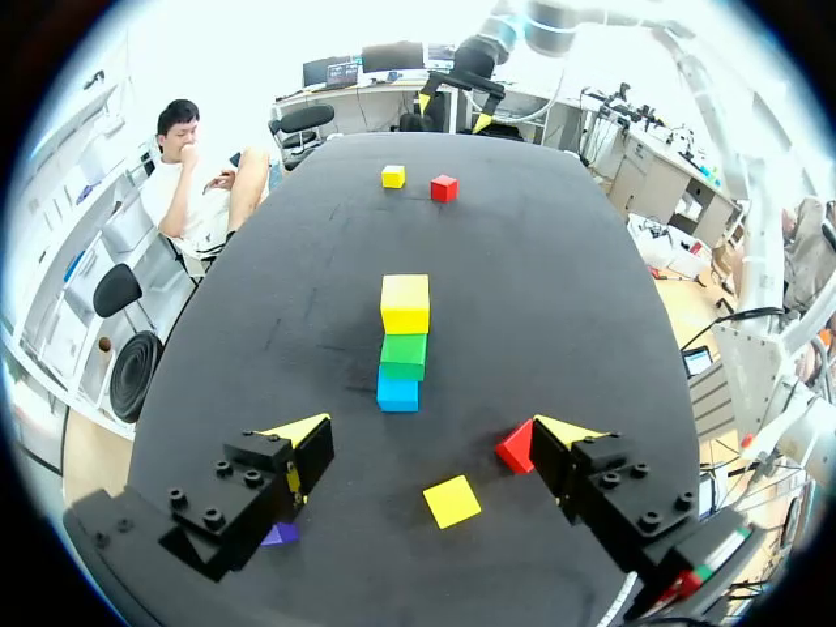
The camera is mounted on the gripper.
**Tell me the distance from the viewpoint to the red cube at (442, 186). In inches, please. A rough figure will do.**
About 15 inches from the camera.

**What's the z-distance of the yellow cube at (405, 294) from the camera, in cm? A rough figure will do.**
About 18 centimetres.

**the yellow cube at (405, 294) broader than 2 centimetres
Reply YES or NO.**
YES

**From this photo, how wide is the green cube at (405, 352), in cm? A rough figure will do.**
About 3 centimetres, judging by the image.

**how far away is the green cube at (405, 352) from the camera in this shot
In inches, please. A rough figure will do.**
The camera is 7 inches from the green cube at (405, 352).

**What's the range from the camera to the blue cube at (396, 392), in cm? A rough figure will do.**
Maybe 20 centimetres.

